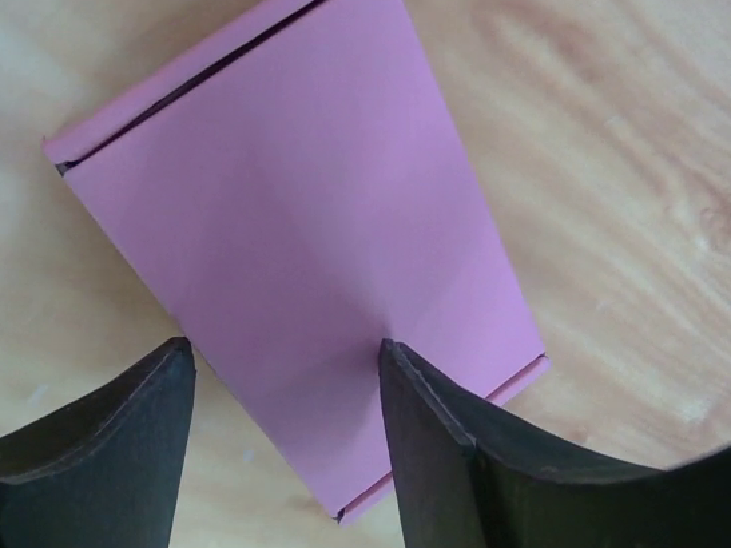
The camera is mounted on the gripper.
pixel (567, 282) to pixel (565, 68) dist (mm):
72
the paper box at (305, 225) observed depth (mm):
133
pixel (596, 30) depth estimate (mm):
185
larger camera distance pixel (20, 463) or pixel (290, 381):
pixel (290, 381)
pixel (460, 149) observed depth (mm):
145
